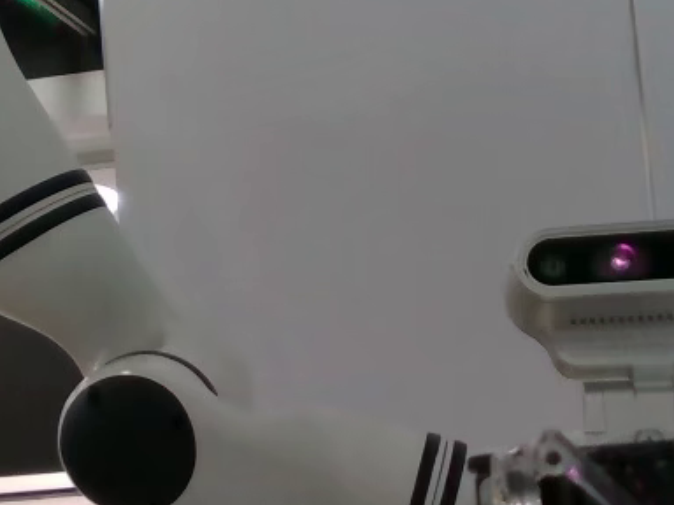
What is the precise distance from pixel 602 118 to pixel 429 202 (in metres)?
0.124

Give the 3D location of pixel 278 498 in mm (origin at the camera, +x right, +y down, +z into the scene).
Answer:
(-26, 109, 470)

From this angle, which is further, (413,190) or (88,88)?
(88,88)

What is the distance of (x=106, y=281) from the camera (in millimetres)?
479

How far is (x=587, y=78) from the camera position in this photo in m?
0.690

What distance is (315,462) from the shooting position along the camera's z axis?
18.44 inches

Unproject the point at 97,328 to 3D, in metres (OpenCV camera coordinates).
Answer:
(-0.108, 0.035, 0.482)

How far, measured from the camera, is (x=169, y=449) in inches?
18.05

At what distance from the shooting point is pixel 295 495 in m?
0.469

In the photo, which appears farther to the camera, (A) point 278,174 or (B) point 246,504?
(A) point 278,174

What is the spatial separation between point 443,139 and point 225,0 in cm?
18.0

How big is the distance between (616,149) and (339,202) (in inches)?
7.23

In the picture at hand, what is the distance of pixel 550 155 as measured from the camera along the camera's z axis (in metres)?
0.692

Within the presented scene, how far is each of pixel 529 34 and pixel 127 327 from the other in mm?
354

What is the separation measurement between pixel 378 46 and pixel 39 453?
4218 millimetres

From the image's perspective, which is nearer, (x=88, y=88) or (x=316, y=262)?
(x=316, y=262)

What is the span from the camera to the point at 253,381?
713 mm

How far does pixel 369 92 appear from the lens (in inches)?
28.05

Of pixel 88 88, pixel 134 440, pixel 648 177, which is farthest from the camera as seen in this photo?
pixel 88 88

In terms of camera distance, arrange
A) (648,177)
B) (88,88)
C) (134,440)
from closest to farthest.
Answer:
(134,440), (648,177), (88,88)

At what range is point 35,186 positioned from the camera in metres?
0.464

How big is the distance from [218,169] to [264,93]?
0.198ft

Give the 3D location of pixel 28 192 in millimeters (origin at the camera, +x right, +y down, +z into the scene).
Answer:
(-133, -26, 462)
